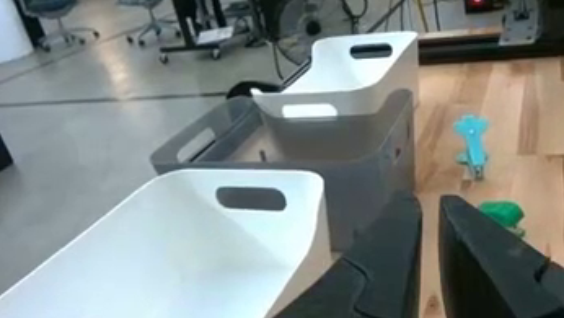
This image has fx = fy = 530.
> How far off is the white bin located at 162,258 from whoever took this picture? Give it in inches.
Depth: 17.1 inches.
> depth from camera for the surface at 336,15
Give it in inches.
Looks like 143.7 inches.
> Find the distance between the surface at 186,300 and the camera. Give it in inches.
16.8 inches from the camera.
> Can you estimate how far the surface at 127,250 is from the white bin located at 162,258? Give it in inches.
About 1.2 inches, straight-line.
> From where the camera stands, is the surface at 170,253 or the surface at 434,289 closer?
The surface at 434,289 is nearer.
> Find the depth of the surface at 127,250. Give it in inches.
Looks like 16.2 inches.
